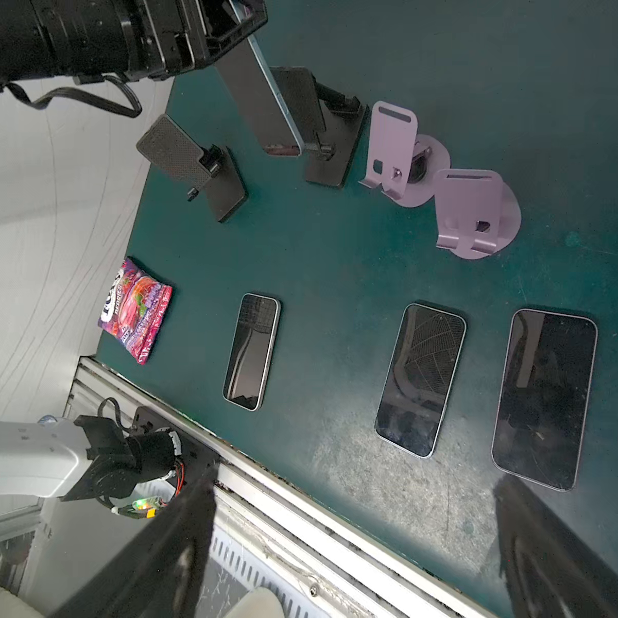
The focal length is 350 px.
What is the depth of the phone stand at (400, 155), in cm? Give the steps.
Physical span ≈ 7.5 cm
Endpoints: (381, 189), (417, 126)
Span in pixels = √((417 - 381)² + (189 - 126)²) = 73 px
Depth = focal length · physical span / span in pixels = 350 · 7.5 / 73 = 36.0 cm
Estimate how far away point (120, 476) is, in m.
0.42
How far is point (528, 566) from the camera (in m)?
0.08
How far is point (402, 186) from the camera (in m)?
0.38
